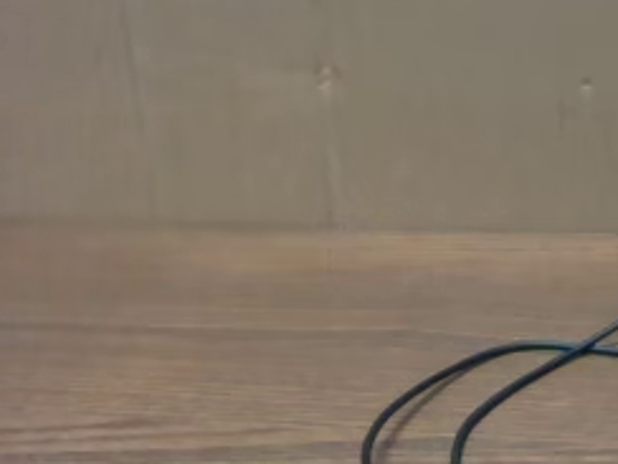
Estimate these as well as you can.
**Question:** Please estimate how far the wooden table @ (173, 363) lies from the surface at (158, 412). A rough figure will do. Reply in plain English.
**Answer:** ~2 inches

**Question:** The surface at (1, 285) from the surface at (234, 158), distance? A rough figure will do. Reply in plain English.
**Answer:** roughly 7 inches

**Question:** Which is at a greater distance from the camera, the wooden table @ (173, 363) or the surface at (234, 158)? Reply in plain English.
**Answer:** Farther: the surface at (234, 158)

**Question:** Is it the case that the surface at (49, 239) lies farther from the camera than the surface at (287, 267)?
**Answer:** Yes.

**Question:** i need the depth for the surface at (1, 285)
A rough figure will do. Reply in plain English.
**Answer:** That's 25 inches.

